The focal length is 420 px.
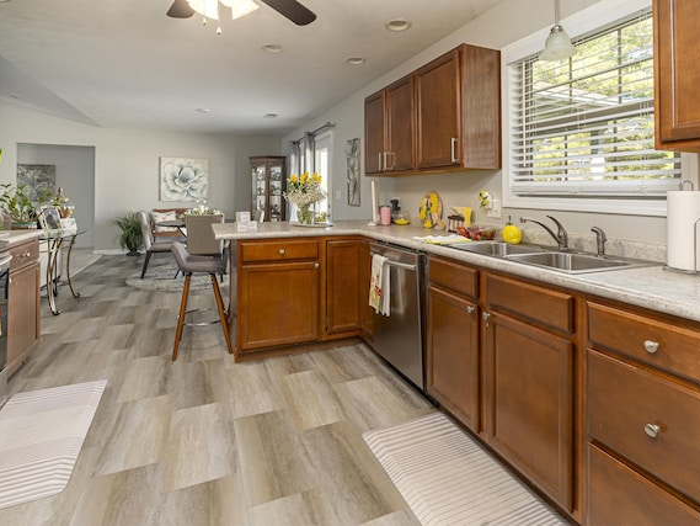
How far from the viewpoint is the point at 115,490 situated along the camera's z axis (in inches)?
65.2

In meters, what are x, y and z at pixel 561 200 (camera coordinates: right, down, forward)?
(1.17, -0.35, 2.31)

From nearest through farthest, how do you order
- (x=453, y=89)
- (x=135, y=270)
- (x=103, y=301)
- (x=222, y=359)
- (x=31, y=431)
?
1. (x=31, y=431)
2. (x=453, y=89)
3. (x=222, y=359)
4. (x=103, y=301)
5. (x=135, y=270)

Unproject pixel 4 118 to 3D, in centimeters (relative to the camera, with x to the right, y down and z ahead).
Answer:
(-576, -240, 699)

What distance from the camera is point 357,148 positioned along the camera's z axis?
491cm

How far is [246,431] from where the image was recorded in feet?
6.92

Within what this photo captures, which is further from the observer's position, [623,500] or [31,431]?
[31,431]

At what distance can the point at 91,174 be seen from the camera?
937 centimetres

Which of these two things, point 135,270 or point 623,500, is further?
point 135,270

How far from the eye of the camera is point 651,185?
1.85m

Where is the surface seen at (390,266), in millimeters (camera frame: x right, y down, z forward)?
(256, 23, 2626)

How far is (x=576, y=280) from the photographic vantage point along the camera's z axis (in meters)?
1.36

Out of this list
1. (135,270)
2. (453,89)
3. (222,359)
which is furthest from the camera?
(135,270)

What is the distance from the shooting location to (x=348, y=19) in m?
3.00

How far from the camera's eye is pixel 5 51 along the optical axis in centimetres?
372

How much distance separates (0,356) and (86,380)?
21.8 inches

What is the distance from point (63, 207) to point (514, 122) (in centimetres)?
515

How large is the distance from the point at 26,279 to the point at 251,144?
7.03 metres

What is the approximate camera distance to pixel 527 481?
1.72m

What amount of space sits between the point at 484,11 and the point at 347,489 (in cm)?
297

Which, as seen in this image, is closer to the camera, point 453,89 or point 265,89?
point 453,89

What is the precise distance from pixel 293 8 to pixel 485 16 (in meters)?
1.45

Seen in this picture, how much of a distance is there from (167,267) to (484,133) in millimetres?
5859
